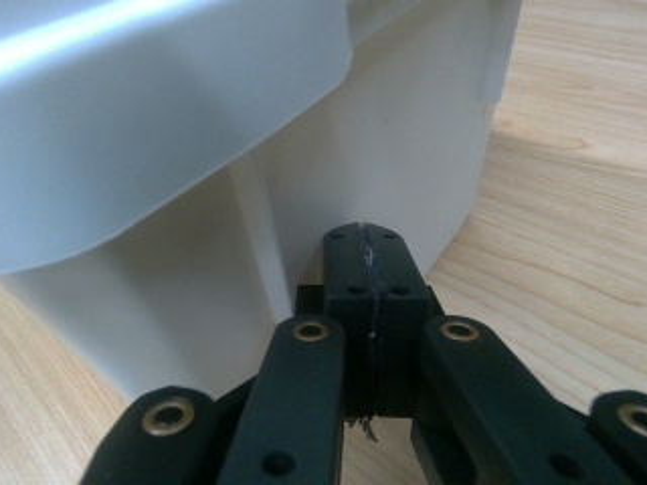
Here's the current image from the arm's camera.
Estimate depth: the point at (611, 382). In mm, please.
About 146 mm from the camera.
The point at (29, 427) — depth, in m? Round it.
Approximately 0.16 m.
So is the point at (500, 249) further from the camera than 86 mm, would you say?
yep
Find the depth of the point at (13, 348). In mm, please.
About 181 mm from the camera.
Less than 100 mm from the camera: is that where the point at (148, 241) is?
yep
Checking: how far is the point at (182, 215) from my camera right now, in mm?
Close to 68 mm.
